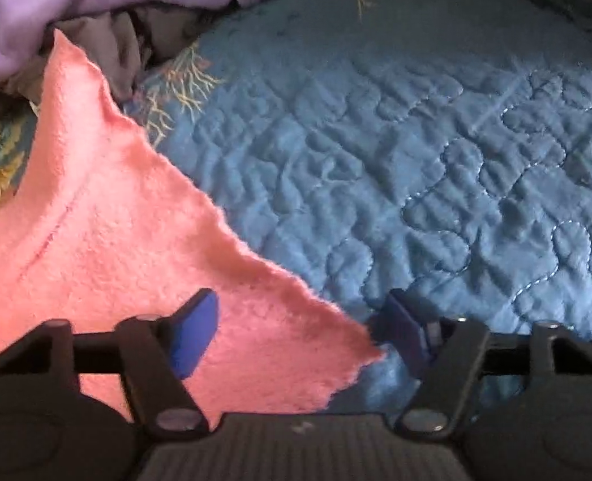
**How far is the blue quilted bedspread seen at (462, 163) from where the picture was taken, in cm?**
I'd say 17.8 centimetres.

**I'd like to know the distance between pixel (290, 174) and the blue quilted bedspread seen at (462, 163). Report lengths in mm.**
83 millimetres

